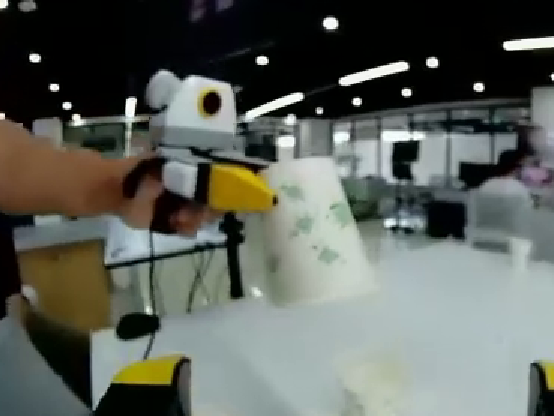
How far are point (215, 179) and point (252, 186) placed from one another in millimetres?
30

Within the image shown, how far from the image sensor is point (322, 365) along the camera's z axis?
43.8 cm

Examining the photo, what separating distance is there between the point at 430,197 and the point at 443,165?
718mm

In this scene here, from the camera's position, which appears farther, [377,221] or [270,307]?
[377,221]

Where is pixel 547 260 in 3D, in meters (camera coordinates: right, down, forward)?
(0.872, 0.169, 0.756)

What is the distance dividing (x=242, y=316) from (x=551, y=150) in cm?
297.4

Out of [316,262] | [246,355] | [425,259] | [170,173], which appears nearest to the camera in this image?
[316,262]

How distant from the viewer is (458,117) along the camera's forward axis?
4.70 m

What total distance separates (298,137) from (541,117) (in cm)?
419.1

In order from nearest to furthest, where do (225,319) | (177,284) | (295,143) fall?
(225,319)
(177,284)
(295,143)

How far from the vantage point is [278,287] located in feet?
0.61

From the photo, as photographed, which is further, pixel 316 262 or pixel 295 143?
pixel 295 143

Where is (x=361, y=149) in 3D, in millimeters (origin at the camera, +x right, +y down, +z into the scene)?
(1472, -1058, 5483)

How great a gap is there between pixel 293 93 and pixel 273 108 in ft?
2.14

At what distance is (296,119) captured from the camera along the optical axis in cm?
577.6

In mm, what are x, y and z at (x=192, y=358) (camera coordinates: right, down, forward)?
(-151, 240, 475)

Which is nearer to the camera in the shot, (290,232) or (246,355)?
(290,232)

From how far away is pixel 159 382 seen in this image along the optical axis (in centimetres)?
8.7

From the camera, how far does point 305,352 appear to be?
18.98 inches

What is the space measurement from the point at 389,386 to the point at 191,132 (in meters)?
0.30

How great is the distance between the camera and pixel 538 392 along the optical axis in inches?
2.51

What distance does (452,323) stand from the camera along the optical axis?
50.6 cm

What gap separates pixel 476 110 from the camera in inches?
176.99
